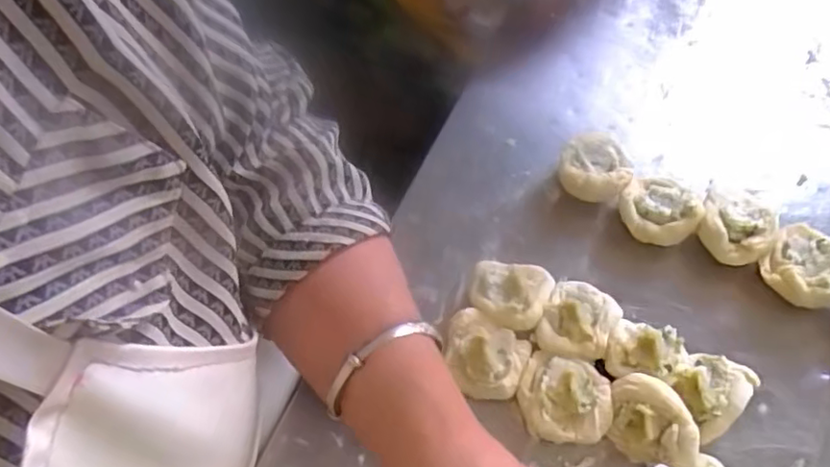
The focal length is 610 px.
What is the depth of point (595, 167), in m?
0.410
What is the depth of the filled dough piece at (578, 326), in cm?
37.7
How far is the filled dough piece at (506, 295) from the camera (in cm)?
38.7
